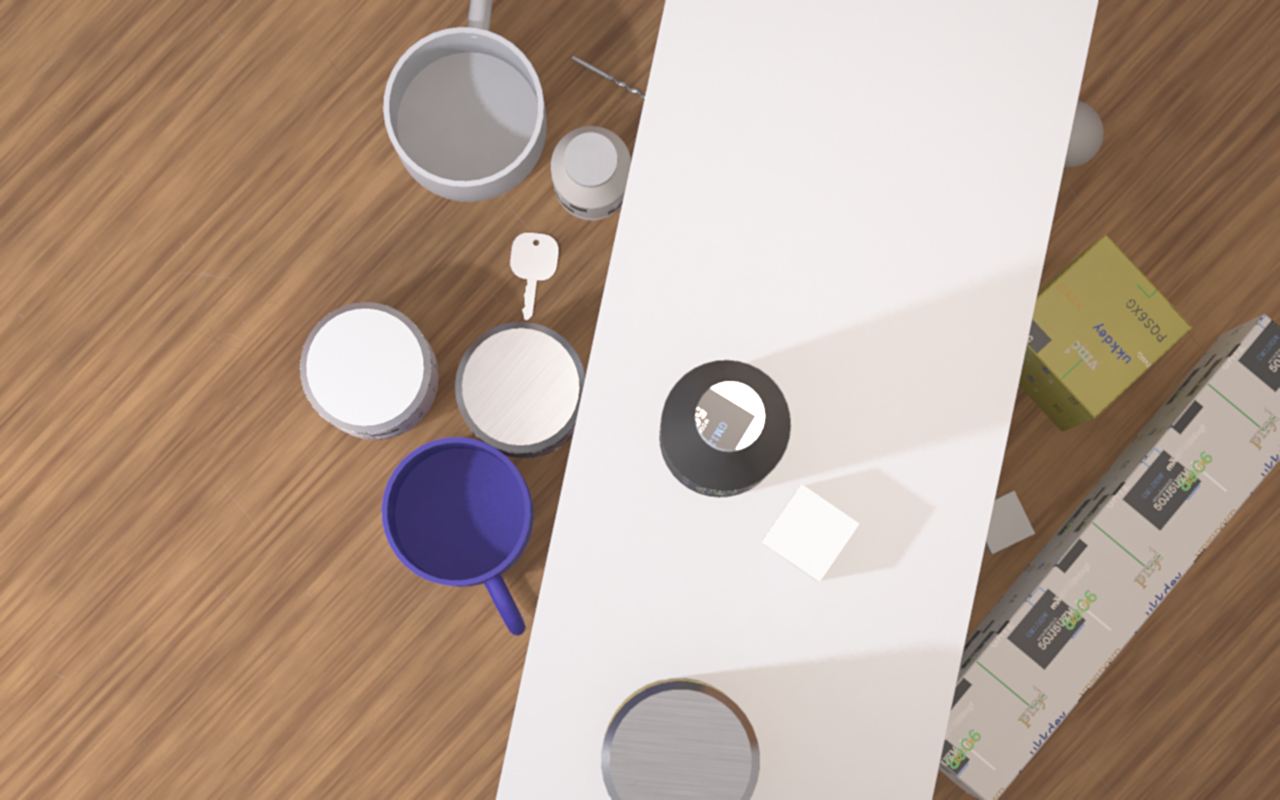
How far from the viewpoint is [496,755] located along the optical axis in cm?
268.2

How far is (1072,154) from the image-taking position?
104.93 inches

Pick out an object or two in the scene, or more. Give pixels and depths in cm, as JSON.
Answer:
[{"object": "key", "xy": [533, 263], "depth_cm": 269.3}]

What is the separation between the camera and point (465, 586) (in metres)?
2.676

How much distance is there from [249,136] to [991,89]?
0.609 metres

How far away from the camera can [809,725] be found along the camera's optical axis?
2.229m

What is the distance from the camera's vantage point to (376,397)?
258.2cm

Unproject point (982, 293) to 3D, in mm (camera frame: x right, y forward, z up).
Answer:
(168, 2239, 52)

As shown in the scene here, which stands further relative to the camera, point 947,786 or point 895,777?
point 947,786

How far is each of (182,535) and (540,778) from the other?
0.522m

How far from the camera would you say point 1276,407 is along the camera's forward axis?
2.504 m

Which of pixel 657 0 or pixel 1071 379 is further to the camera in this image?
pixel 657 0

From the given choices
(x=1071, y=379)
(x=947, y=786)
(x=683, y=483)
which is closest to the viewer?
(x=683, y=483)

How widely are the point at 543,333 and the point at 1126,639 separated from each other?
0.372 meters

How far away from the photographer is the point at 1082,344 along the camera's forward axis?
250.2cm

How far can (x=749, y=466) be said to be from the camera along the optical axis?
2075 millimetres

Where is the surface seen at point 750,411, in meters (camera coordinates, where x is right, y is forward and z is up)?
(0.048, 2.004, -0.005)

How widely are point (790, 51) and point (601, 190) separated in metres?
0.361
